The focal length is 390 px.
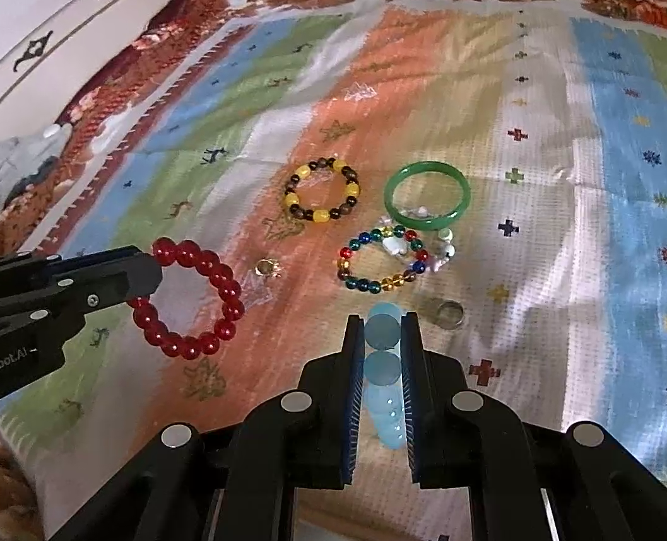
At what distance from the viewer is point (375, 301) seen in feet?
0.919

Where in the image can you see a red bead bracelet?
(194, 298)

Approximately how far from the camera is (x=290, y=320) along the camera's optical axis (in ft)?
0.956

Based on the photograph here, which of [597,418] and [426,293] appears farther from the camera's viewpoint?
[426,293]

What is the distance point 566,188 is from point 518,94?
0.150 m

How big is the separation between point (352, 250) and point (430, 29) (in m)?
0.397

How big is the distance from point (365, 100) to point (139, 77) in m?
0.578

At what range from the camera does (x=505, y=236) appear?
0.275m

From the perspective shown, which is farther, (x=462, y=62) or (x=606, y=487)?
(x=462, y=62)

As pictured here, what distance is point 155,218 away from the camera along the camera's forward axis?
406 mm

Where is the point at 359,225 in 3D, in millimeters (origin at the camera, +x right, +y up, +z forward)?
(21, 38, 323)

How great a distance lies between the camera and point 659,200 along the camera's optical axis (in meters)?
0.243

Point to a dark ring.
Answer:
(448, 313)

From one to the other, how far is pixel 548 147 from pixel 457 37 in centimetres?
26.6

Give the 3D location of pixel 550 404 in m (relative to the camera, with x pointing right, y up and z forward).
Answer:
(0.128, -0.085, 0.199)

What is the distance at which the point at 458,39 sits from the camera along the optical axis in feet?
1.488

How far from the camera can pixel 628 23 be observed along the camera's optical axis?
39.8 centimetres

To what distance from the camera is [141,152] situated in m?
0.505

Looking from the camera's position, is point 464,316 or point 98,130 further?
point 98,130
